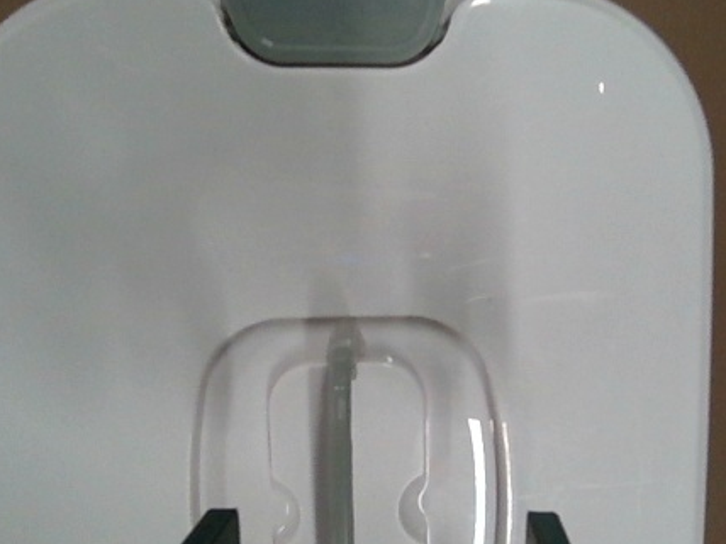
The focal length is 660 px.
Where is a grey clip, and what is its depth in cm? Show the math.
Position in the image: (299, 9)
Endpoints: (225, 9), (442, 14)
Span in the image = √((442 − 225)² + (14 − 9)²) = 217 px
Physical span ≈ 6.1 cm
Depth = focal length × physical span / span in the image = 660 × 6.1 / 217 = 18.6 cm
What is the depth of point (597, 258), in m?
0.20
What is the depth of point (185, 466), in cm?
20.3
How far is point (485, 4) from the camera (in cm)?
19.1
